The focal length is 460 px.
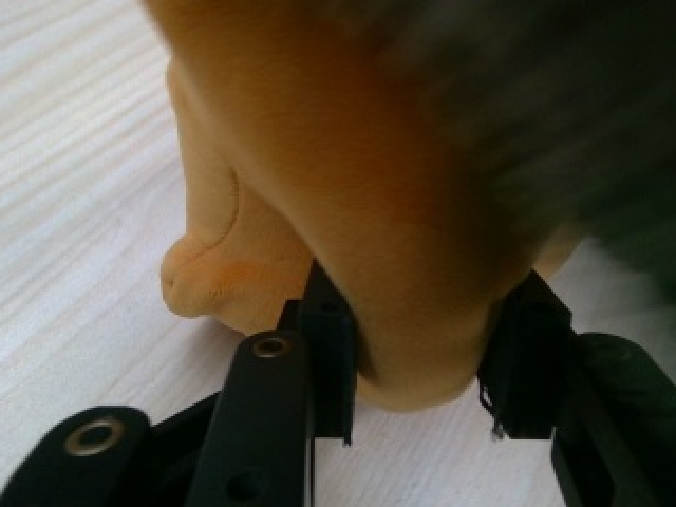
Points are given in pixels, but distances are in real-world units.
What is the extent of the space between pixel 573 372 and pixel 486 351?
0.79 inches

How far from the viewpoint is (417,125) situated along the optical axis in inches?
2.54

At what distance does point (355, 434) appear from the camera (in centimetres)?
14.2

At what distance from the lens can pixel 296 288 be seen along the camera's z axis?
10.4 cm

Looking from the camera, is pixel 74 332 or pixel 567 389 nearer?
pixel 567 389

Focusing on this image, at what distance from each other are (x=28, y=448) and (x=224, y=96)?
11.7 centimetres

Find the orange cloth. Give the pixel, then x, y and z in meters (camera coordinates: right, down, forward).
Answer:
(370,199), at (0.005, -0.008, 0.069)

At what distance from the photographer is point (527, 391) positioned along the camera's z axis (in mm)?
76

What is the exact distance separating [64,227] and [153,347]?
5.3cm

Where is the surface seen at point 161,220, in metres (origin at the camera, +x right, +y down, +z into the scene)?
(-0.062, -0.012, 0.168)

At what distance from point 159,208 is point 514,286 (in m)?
0.133

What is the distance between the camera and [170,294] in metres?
0.114

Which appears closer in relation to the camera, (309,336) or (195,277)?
(309,336)

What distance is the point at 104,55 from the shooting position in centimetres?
20.2

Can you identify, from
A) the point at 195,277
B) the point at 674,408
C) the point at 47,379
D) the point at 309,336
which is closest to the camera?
the point at 674,408

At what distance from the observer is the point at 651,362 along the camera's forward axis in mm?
65

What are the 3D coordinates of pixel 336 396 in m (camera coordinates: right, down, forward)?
(0.000, 0.025, 0.080)

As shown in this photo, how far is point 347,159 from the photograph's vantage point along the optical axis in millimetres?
68
